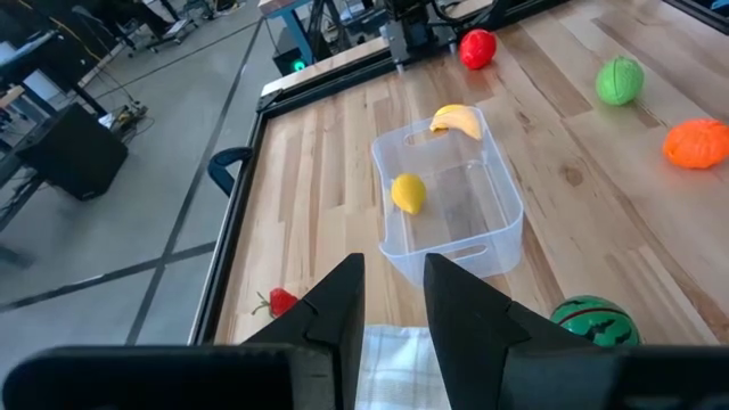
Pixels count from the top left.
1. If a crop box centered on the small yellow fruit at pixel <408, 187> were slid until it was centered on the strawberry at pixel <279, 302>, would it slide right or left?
Left
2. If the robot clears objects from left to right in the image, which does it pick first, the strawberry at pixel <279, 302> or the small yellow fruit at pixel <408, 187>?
The strawberry
